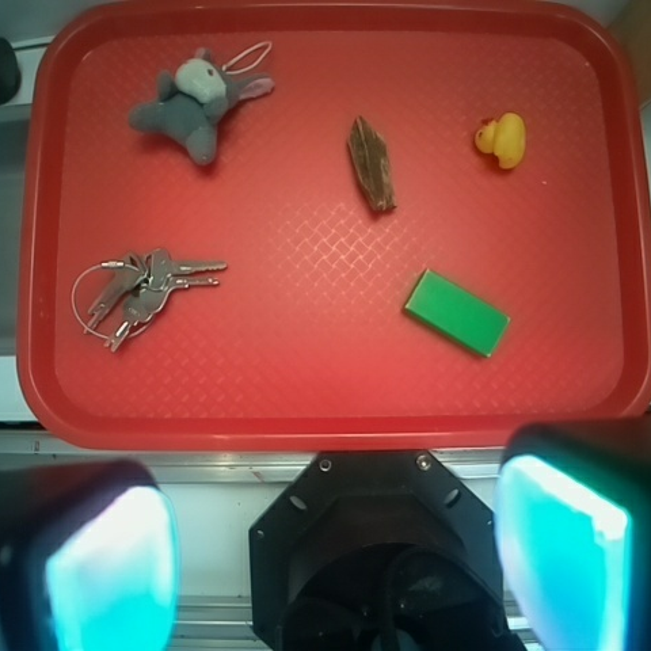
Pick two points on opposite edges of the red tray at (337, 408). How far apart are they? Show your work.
Actual size: about 40.9 cm
Edges: (23, 225), (650, 225)
Size in the image = 650 - 23 = 627 px
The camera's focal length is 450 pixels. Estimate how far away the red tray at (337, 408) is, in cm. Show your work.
Distance from the camera = focal length * actual size / size in the image = 450 * 40.9 / 627 = 29.4 cm
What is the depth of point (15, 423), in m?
0.287
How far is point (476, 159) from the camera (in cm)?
29.6
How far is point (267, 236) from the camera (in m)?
0.289
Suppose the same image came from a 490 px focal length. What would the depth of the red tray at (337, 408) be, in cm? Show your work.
Distance from the camera = focal length * actual size / size in the image = 490 * 40.9 / 627 = 32.0 cm
